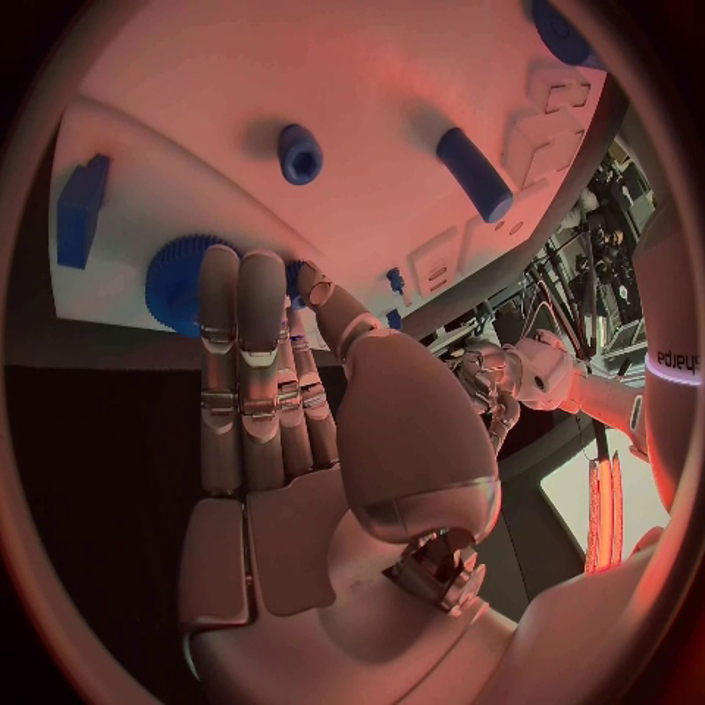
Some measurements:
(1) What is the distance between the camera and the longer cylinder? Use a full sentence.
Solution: The distance from the camera to the longer cylinder comes out to 61 millimeters.
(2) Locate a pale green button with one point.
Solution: There isn't a pale green button in this view.
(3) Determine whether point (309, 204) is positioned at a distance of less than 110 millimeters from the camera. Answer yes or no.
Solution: yes
